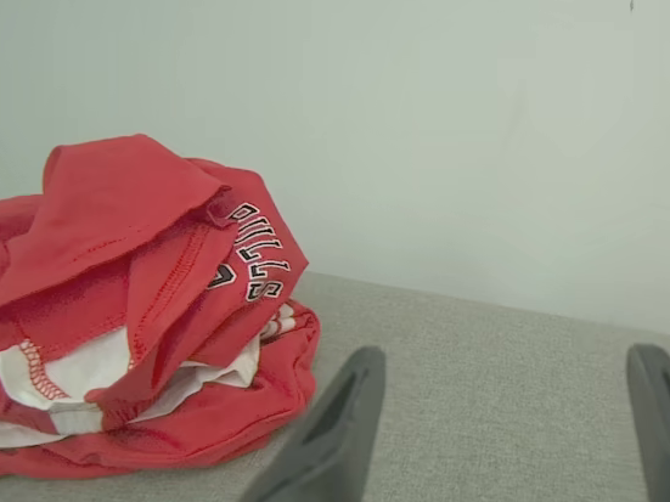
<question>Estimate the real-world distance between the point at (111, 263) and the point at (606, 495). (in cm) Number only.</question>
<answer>25.2</answer>
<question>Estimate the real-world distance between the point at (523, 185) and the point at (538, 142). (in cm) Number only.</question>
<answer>4.3</answer>
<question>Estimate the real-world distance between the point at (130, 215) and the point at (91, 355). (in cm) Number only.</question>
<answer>6.7</answer>
